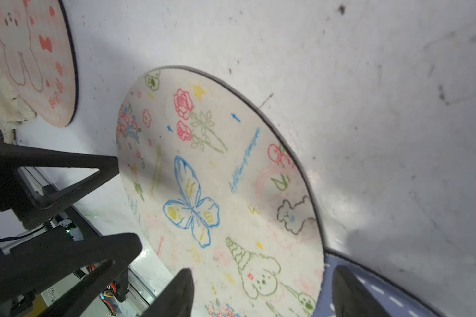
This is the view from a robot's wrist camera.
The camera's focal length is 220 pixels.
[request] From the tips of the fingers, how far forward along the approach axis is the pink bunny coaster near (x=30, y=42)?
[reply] It's 6.6 in.
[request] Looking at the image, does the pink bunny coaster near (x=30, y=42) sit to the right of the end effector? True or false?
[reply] False.
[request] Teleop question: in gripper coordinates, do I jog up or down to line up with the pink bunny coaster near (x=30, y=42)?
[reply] You'd move up.
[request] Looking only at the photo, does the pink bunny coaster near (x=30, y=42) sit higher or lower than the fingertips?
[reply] In the photo, the pink bunny coaster near (x=30, y=42) appears higher than the fingertips.
